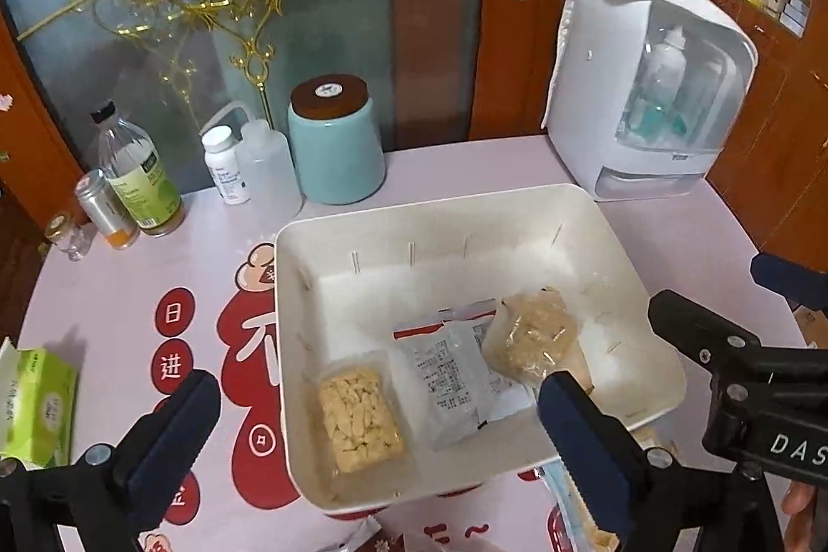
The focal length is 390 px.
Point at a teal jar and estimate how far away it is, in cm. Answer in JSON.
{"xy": [335, 143], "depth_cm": 39.7}
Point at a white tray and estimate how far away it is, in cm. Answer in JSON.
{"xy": [439, 221], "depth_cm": 36.8}
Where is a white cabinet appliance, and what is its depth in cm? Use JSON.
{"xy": [653, 93], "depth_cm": 33.3}
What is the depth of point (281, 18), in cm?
37.7
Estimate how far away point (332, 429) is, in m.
0.28
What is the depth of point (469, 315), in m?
0.33
